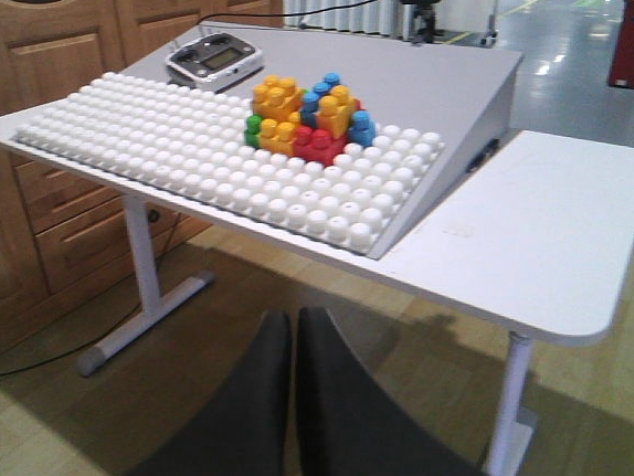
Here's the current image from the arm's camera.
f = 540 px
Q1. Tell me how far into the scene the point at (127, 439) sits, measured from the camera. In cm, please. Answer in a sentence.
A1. Along the camera's viewing axis, the point at (127, 439) is 128.8 centimeters out.

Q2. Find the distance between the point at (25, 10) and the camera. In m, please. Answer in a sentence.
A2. From the viewpoint of this photo, the point at (25, 10) is 1.228 meters away.

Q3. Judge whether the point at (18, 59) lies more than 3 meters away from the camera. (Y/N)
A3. N

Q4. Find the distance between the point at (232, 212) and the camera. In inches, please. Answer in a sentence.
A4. The estimated depth of the point at (232, 212) from the camera is 28.0 inches.

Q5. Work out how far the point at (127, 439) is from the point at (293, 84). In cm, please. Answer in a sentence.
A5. The point at (127, 439) and the point at (293, 84) are 93.4 centimeters apart.

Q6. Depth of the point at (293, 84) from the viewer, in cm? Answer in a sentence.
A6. The distance between the lens and the point at (293, 84) is 81.7 centimeters.

